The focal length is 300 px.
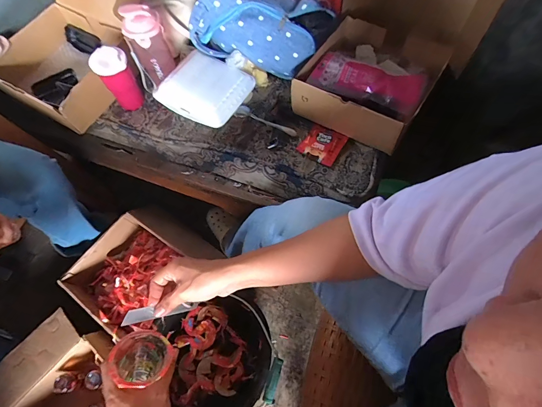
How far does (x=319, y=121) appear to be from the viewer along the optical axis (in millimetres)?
712

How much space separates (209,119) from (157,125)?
0.509 feet

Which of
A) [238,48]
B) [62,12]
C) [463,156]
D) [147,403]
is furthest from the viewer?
[463,156]

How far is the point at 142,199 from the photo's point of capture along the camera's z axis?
1.00m

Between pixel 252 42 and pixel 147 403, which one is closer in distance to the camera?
pixel 147 403

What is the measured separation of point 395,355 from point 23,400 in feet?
2.73

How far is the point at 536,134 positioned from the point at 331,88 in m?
0.75

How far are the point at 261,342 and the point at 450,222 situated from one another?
55.3 centimetres

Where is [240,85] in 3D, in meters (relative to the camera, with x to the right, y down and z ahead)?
(-0.071, -0.270, 0.697)

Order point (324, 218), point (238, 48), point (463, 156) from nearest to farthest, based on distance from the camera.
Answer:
point (324, 218)
point (238, 48)
point (463, 156)

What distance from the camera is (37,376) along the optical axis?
725mm

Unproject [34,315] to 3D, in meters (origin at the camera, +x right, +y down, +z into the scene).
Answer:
(-0.607, 0.288, 0.779)

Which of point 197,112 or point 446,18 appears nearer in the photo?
point 197,112

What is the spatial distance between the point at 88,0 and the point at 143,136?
0.34 m

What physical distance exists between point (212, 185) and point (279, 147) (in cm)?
17.7

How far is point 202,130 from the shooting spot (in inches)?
27.93

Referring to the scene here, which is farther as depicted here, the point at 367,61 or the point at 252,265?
the point at 367,61

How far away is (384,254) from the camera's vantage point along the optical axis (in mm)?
371

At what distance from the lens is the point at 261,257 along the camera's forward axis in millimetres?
405

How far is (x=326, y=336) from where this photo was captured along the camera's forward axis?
56.0 cm

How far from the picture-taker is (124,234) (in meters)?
0.88

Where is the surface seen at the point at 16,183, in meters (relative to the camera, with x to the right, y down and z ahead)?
(-0.488, -0.038, 0.582)

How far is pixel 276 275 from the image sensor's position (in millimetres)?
415
